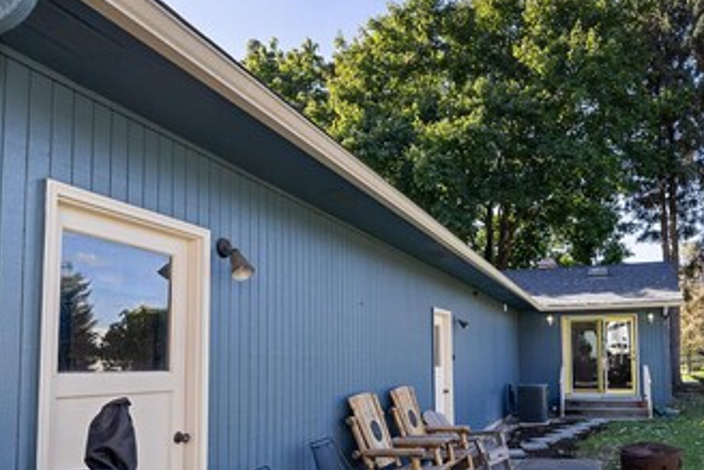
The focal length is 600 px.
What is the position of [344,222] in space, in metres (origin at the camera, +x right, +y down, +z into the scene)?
(-0.03, -0.09, 5.57)

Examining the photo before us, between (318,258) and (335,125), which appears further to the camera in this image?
(335,125)

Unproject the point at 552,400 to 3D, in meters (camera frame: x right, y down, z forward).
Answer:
(4.53, 3.71, 12.59)

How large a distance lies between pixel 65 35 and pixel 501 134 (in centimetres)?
1604

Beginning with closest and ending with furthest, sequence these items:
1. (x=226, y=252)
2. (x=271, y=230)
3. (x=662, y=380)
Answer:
(x=226, y=252)
(x=271, y=230)
(x=662, y=380)

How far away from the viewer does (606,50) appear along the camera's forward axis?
57.8ft

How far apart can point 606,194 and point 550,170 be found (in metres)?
2.01

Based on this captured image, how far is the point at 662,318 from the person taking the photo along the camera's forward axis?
12.5 meters

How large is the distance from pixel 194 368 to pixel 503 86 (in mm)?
16266

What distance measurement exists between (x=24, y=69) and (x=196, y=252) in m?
1.20

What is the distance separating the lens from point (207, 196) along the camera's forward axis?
376 cm

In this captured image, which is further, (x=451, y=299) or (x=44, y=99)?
(x=451, y=299)

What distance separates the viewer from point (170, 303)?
136 inches

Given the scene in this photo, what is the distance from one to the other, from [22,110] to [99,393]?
1.26 metres

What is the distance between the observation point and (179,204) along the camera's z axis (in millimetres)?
3524

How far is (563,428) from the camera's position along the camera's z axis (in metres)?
10.3

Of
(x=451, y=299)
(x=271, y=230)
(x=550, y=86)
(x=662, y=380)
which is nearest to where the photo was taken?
(x=271, y=230)

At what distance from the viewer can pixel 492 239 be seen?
21278mm

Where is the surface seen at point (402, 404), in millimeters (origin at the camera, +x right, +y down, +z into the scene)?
(546, 1794, 6100)

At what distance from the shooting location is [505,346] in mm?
12280

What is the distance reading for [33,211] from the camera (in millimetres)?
2724

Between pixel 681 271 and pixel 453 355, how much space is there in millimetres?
14442
